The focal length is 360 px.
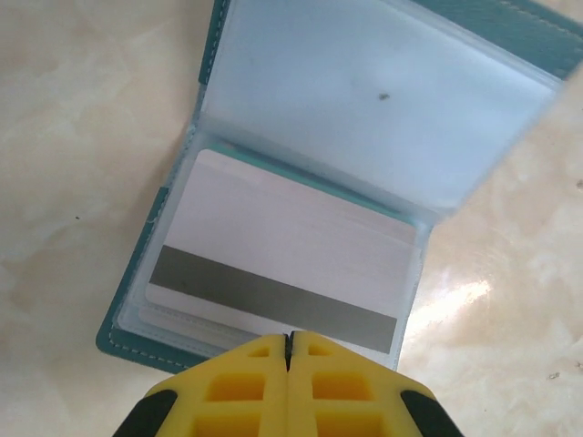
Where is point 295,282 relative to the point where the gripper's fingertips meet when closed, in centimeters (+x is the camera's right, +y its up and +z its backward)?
(0.3, 1.3, -3.1)

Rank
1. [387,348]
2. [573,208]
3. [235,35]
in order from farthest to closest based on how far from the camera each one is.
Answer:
[573,208], [387,348], [235,35]

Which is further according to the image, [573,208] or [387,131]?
[573,208]

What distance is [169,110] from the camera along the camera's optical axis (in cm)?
13.4

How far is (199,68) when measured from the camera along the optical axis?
0.135 meters

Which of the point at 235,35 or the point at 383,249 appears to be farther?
the point at 383,249

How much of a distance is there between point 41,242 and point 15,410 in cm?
6.1

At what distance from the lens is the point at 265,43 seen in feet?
0.344

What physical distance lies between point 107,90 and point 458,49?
0.119 m

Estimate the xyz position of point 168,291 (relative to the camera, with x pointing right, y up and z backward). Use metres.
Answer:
(-0.038, -0.023, -0.117)

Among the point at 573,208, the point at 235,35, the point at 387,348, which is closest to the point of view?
the point at 235,35

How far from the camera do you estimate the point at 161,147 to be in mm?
133

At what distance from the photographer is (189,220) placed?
0.391ft

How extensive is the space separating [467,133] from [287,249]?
7.2cm

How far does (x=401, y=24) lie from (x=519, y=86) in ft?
0.138

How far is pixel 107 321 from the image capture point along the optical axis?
0.116m

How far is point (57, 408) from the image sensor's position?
0.428 feet

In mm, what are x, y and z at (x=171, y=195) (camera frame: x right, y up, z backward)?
(-38, 9, -119)

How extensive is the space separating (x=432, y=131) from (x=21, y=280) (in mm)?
153

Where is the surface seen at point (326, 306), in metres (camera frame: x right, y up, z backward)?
(0.014, -0.030, -0.126)

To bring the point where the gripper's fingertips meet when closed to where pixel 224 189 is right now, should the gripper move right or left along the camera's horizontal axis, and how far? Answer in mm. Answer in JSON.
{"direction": "left", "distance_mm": 22}

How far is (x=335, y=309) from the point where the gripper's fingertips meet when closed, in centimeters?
3.7

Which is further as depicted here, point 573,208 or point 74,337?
point 573,208

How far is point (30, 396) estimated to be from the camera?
129 mm

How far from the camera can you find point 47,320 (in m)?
0.129

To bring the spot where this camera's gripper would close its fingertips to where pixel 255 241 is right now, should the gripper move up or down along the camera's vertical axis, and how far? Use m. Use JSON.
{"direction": "up", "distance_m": 0.027}

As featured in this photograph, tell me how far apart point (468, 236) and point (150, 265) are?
12.7cm
